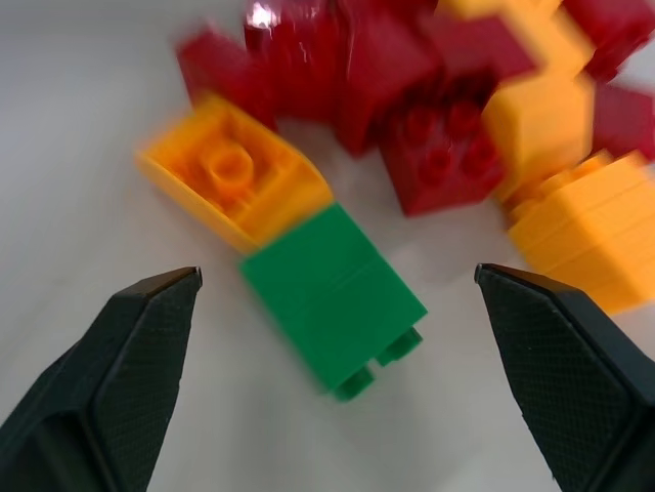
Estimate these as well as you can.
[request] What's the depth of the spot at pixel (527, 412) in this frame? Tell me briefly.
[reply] I'd estimate 7.9 cm.
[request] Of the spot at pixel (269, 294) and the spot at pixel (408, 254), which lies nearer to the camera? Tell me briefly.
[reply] The nearer one is the spot at pixel (269, 294).
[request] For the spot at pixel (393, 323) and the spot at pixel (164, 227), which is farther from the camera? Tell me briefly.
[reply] The spot at pixel (164, 227) is further away.
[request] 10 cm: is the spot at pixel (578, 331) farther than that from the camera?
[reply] no
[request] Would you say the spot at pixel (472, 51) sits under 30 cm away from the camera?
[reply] yes
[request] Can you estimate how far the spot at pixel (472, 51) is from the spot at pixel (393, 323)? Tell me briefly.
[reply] 9.7 cm or so.
